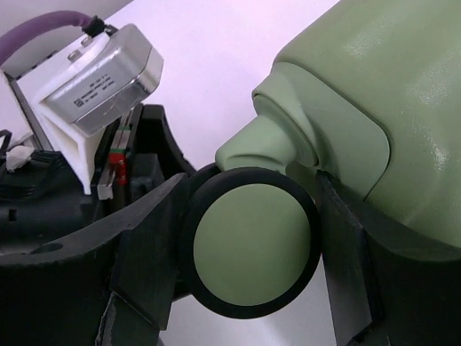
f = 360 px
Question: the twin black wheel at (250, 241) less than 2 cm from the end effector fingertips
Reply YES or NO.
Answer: NO.

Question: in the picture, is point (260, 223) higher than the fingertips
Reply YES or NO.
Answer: NO.

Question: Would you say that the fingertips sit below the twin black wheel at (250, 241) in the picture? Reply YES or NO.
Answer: NO.

